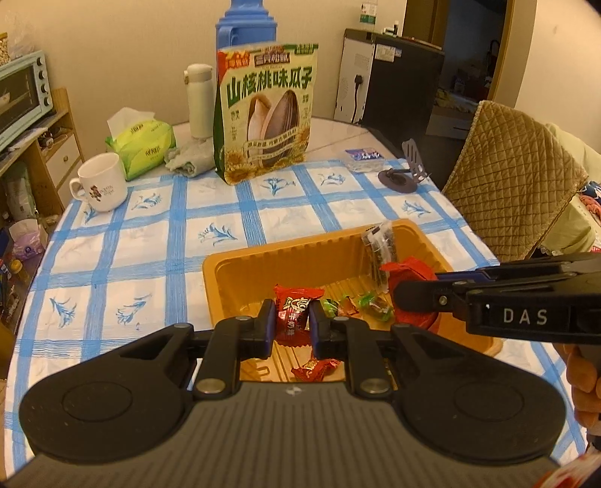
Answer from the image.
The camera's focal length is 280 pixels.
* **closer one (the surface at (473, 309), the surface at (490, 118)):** the surface at (473, 309)
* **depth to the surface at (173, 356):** 0.07 m
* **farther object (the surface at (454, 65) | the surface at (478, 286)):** the surface at (454, 65)
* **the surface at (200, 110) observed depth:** 0.59 m
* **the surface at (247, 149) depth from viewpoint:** 0.47 m
